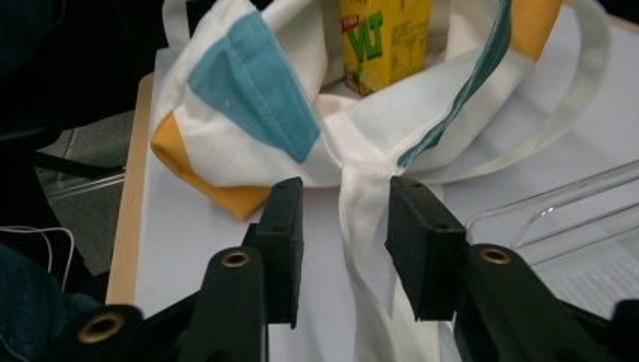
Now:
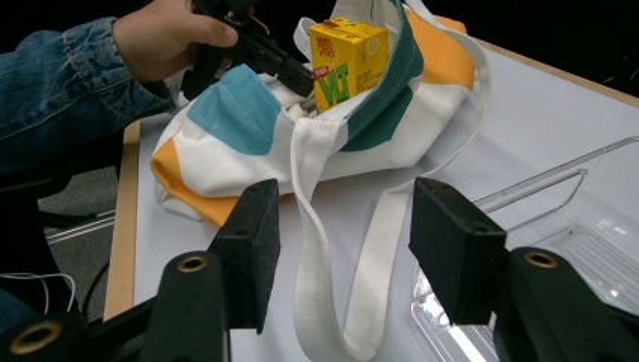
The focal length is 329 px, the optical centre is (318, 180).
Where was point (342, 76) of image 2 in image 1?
[376, 27]
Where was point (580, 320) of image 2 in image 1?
on the gripper
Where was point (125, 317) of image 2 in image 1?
on the gripper
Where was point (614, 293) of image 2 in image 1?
out of view
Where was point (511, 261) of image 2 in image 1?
on the gripper
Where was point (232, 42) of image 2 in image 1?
out of view
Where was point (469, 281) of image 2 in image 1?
on the gripper
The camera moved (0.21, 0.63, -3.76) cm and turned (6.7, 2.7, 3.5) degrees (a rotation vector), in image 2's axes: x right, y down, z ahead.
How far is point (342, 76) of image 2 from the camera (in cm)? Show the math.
In image 1: (376, 27)
Lens distortion: small
Without the rotation = (376, 27) rotated by (-6.7, -2.7, -3.5) degrees = (350, 70)
Shift in x = 350 - 342 = 8 px, too small to triangulate
Depth ≈ 29.2 cm
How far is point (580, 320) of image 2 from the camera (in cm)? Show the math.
In image 1: it moves with the camera, so can't triangulate
Depth ≈ 5.1 cm
